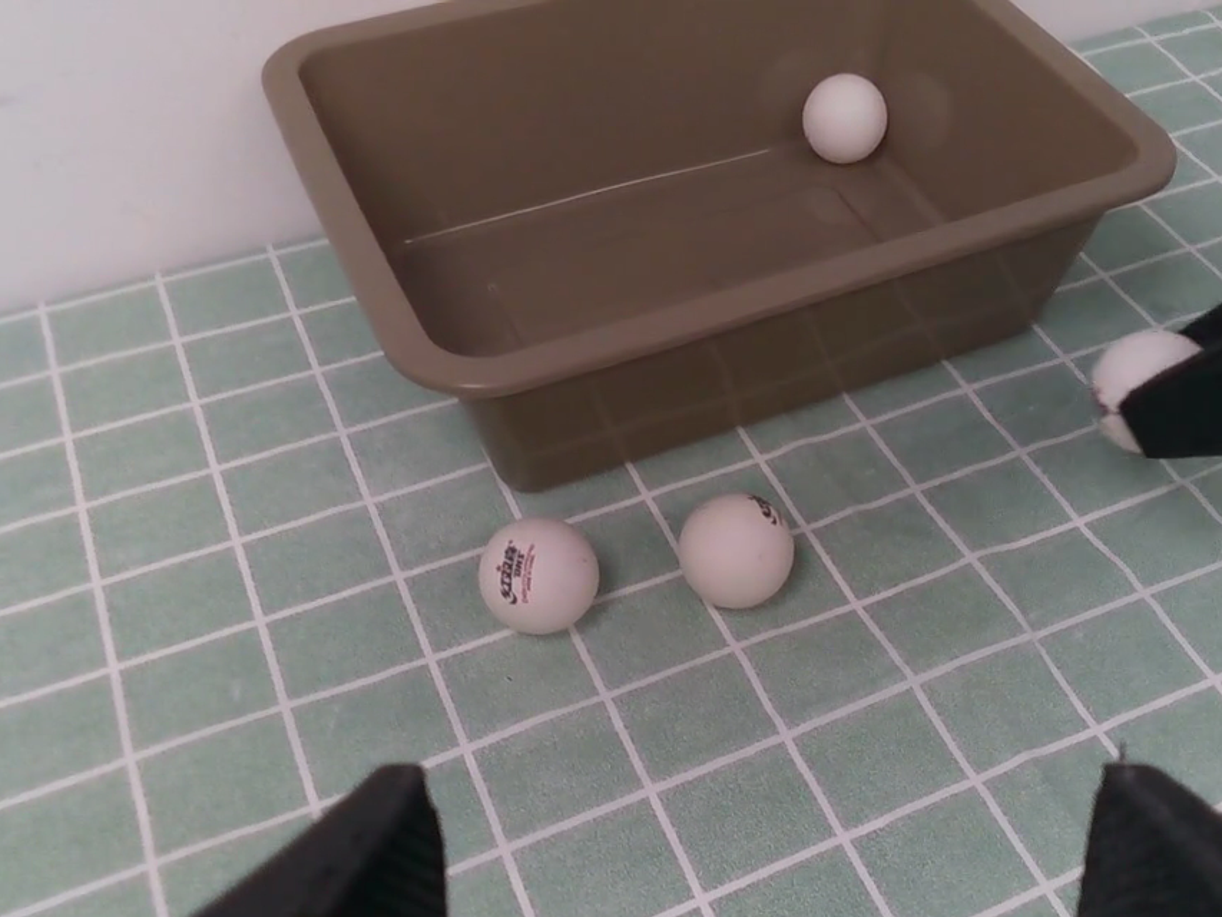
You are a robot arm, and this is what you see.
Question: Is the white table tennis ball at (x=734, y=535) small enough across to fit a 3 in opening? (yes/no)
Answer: Yes.

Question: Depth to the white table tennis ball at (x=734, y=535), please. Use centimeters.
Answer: 42.8 cm.

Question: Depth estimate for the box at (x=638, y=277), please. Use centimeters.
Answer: 56.9 cm.

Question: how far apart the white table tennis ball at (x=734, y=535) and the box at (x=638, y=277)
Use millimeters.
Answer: 186 mm.

